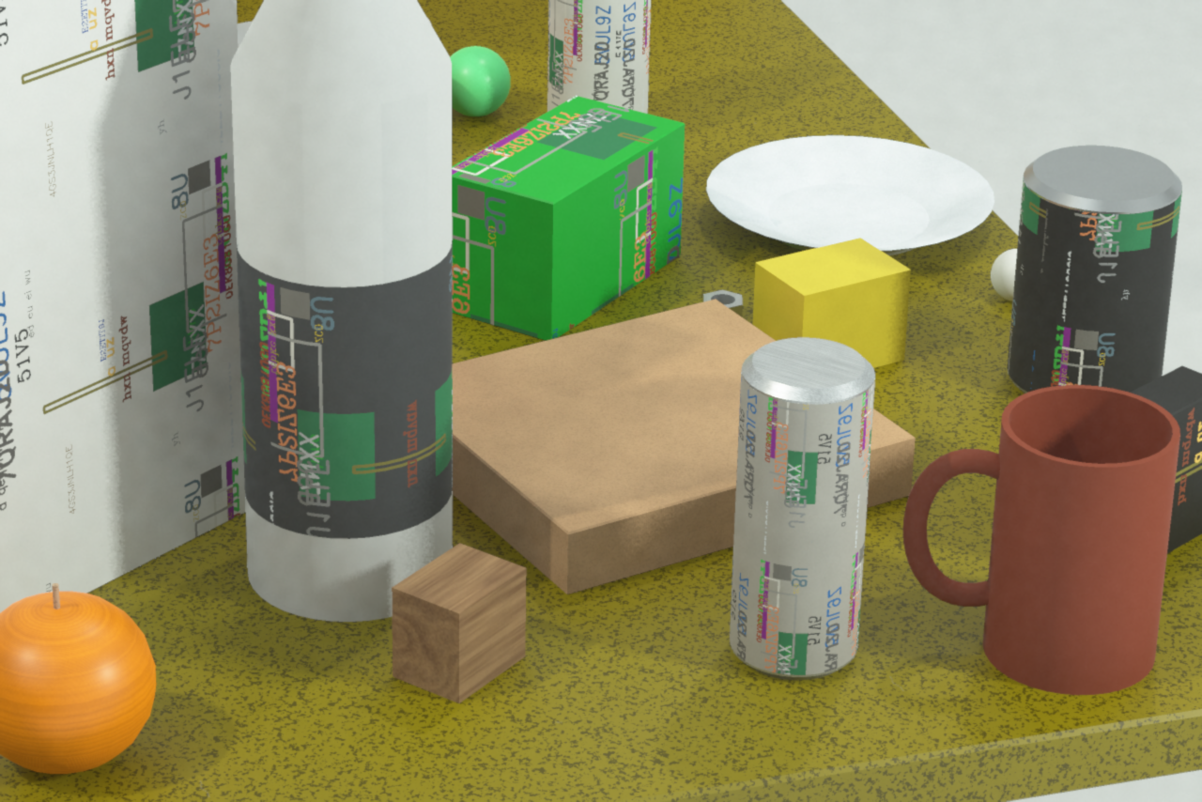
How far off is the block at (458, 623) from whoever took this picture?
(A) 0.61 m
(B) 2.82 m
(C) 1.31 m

(C)

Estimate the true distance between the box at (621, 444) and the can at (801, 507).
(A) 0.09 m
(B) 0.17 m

(B)

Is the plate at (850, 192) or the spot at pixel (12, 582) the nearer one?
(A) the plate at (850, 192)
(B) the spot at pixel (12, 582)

(B)

